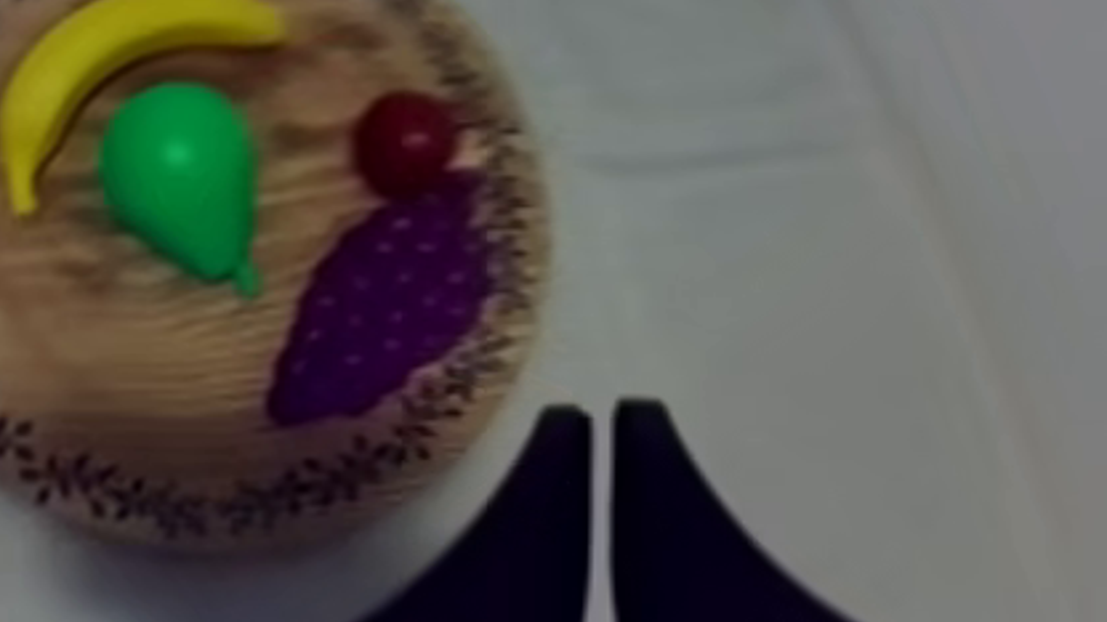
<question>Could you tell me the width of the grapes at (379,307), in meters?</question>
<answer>0.059 m</answer>
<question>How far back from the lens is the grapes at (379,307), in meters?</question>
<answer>0.389 m</answer>
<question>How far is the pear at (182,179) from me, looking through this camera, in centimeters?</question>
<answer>37.2 cm</answer>
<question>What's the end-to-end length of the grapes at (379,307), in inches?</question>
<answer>4.6 in</answer>
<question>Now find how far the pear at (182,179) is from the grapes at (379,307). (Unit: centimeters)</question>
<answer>9.2 cm</answer>
